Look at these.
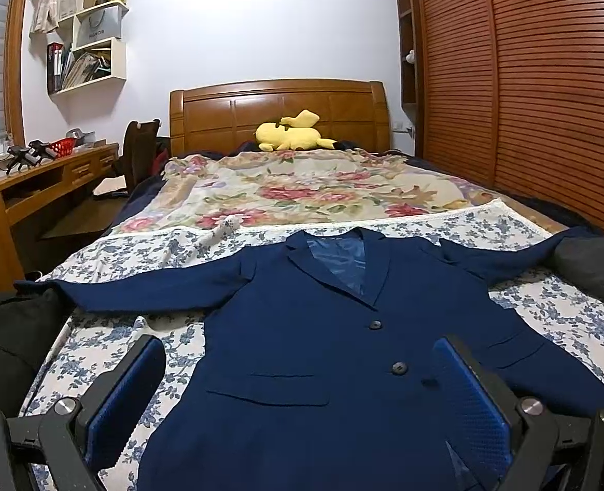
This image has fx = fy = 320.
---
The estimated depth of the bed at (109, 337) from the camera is 0.383m.
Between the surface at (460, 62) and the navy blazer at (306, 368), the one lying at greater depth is the surface at (460, 62).
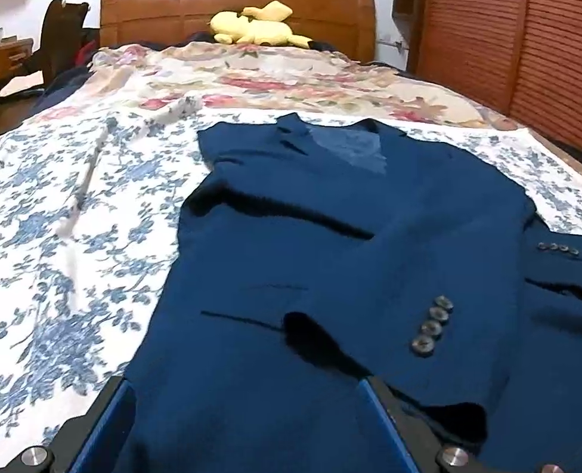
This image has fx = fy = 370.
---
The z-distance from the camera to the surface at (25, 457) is 0.055m.
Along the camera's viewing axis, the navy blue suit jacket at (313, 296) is 0.194m out.
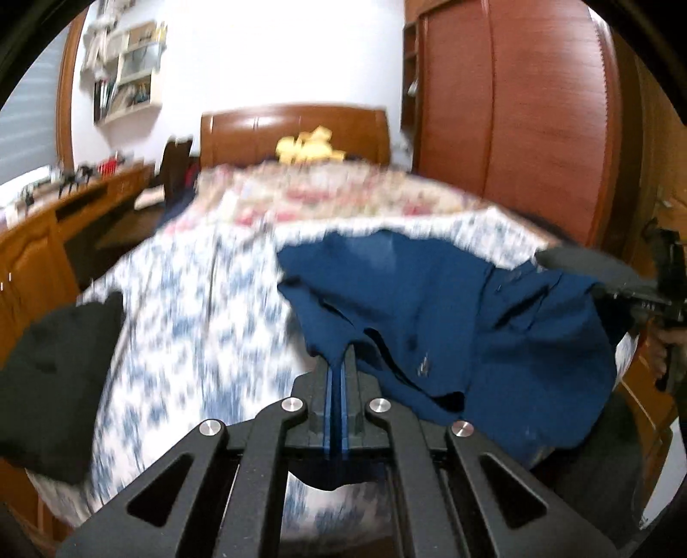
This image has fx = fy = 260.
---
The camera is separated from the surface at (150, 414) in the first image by 0.264m.
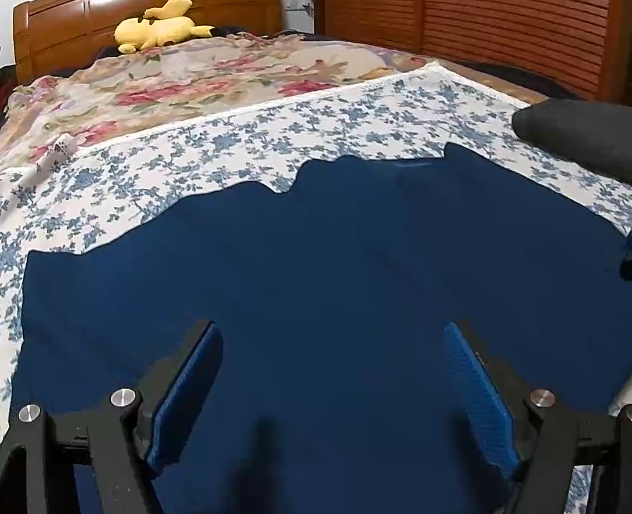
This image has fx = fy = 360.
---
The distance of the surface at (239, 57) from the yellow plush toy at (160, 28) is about 0.478m.
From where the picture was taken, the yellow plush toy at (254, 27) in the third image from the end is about 1.525m away.
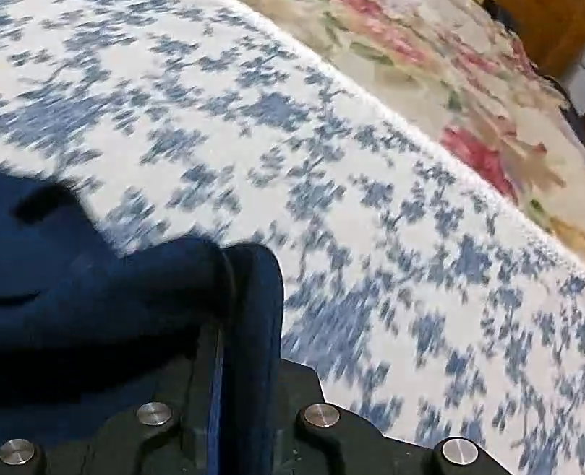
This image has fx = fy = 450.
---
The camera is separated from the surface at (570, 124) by 1.213m.
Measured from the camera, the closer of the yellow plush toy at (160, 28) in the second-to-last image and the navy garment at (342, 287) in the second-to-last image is the navy garment.
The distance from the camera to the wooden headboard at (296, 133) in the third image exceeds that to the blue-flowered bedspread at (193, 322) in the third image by 1.275m.
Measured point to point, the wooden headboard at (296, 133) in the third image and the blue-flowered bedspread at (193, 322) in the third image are 1.739m apart.
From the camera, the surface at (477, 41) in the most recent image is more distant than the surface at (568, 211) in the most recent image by 0.495m.
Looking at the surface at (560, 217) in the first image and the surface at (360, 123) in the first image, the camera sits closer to the surface at (560, 217) in the first image.
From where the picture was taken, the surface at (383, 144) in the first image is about 2.061m away.
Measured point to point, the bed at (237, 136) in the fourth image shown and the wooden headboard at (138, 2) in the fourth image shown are 1.473m apart.
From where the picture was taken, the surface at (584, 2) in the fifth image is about 1.299m away.
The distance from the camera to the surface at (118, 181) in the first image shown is 1.532m.
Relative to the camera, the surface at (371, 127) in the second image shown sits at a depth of 0.613m.
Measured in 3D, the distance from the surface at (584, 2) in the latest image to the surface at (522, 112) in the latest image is 0.873m.
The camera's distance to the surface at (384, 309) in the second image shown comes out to 0.201m.
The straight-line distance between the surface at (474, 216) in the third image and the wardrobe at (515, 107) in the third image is 0.656m.
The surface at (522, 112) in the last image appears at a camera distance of 1.002m.
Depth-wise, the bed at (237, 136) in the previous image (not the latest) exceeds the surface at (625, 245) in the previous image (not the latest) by 0.289m.
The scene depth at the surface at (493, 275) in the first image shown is 0.506m.
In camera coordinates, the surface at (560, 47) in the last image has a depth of 1.417m.
